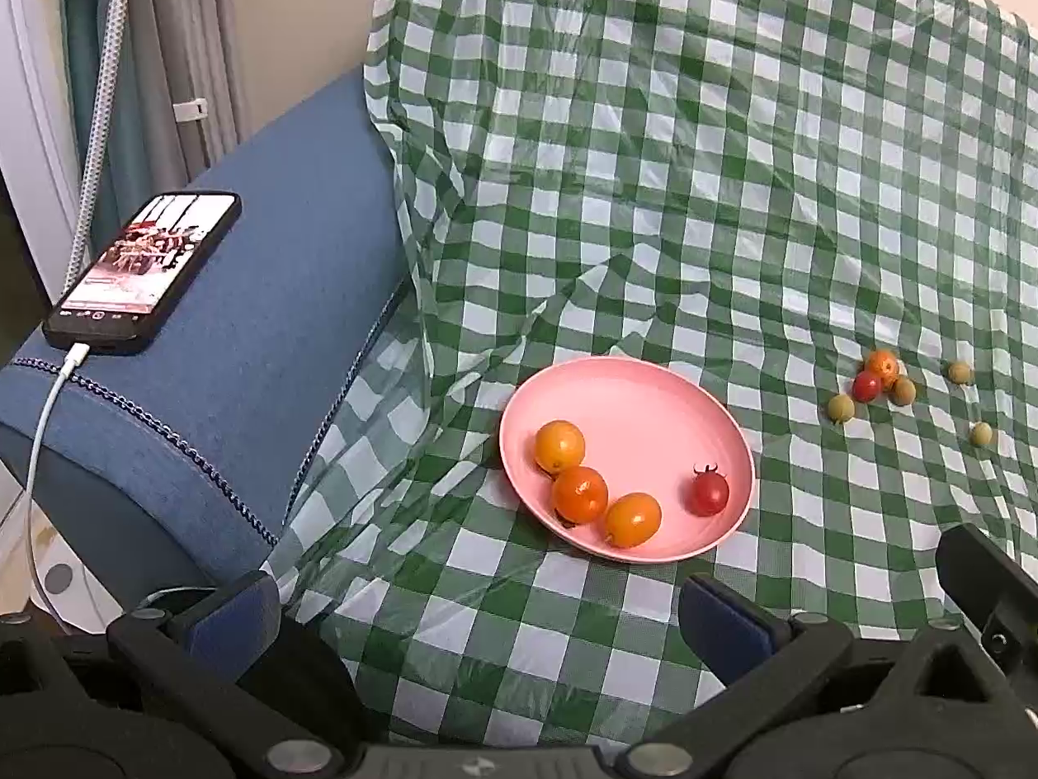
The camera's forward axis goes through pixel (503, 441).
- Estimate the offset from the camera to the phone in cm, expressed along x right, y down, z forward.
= (-20.7, -6.8, 29.9)
